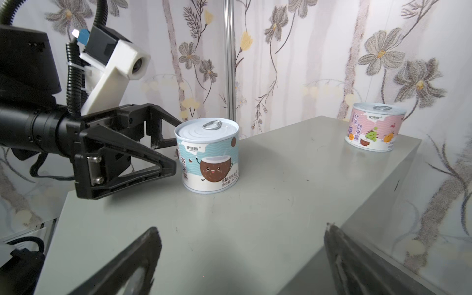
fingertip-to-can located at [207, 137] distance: 10.6 cm.
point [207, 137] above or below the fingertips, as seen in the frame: Above.
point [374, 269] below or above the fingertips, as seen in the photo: Below.
